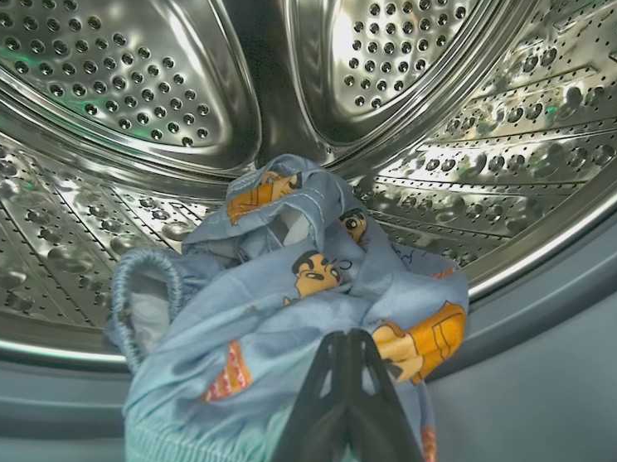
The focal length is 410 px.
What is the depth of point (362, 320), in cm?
14.4
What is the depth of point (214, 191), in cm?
42.3
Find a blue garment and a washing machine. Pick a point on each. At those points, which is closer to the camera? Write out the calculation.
Blue garment: pixel (291, 272), depth ≈ 16.2 cm
Washing machine: pixel (601, 136), depth ≈ 27.7 cm
Comparison: 16.2 < 27.7
Closer: blue garment
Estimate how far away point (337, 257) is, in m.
0.193
